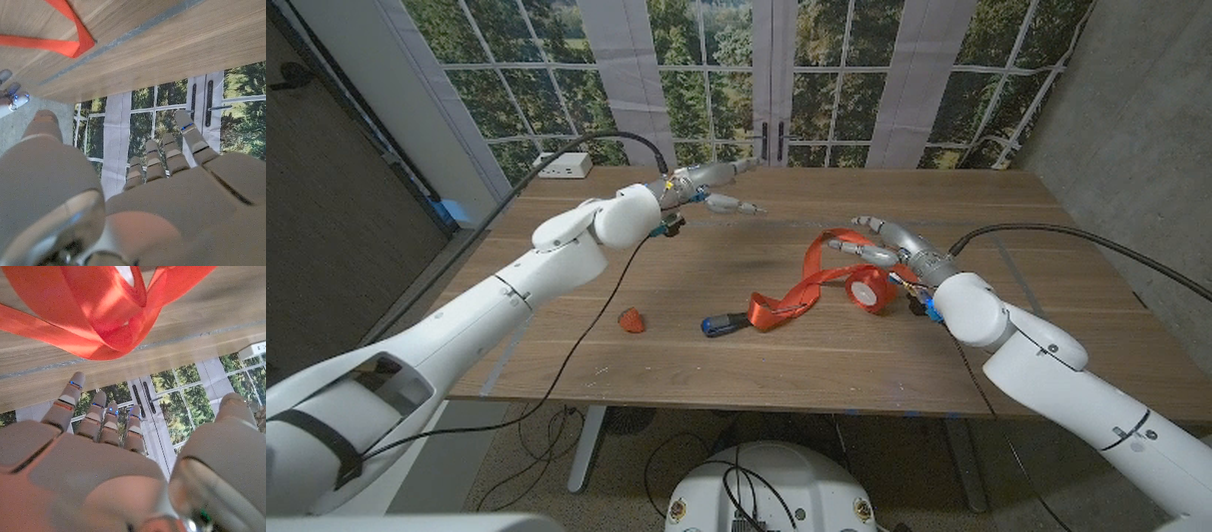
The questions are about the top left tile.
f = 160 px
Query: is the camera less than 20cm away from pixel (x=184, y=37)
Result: no
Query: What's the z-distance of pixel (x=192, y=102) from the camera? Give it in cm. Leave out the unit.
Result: 50.4
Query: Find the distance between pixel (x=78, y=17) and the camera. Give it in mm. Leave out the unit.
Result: 290
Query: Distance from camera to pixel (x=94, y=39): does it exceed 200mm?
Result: yes
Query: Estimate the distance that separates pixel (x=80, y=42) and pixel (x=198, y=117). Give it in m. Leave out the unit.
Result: 0.356
